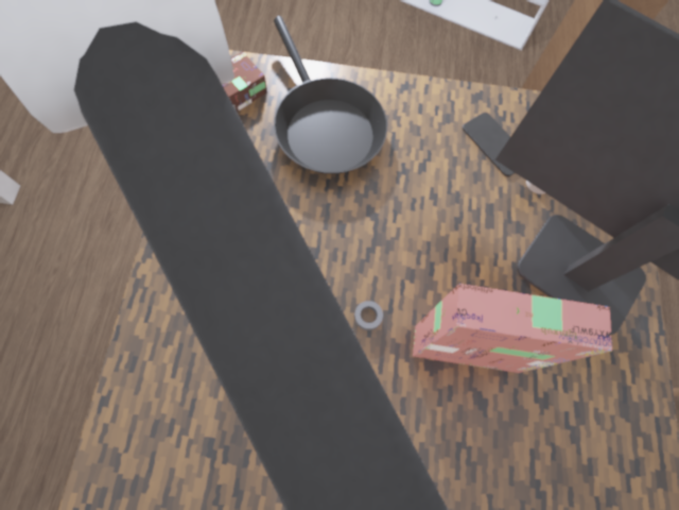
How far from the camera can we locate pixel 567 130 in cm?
65.3

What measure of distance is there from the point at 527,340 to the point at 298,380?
439 millimetres

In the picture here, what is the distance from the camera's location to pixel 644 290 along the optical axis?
886mm

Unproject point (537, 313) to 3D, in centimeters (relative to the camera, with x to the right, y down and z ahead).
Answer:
(25.2, 7.5, 56.8)

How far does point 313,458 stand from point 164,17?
0.242m

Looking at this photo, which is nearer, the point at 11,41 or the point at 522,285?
the point at 11,41

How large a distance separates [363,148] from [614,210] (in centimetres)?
49.1

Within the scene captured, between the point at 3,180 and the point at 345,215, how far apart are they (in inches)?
61.13

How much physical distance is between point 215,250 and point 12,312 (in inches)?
72.14

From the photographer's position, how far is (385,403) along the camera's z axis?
24.8 cm

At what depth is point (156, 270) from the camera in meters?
0.857

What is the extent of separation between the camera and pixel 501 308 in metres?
0.569

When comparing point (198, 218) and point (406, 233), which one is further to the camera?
point (406, 233)

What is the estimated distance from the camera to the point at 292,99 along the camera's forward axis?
0.970 meters

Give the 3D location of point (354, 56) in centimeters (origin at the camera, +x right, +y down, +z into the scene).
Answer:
(7.3, -94.2, 212.5)

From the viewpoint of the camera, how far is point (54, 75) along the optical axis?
236mm

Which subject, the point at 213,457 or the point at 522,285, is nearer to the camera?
the point at 213,457

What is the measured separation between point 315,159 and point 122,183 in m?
0.732

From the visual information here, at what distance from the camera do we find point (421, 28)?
220.6 centimetres

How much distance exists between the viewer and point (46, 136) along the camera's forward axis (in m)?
1.904

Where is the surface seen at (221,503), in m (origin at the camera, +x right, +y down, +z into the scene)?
(-0.193, 0.403, 0.727)

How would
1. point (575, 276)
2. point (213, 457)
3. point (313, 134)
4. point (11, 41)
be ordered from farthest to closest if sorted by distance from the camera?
1. point (313, 134)
2. point (575, 276)
3. point (213, 457)
4. point (11, 41)

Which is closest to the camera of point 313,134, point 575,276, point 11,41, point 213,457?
point 11,41
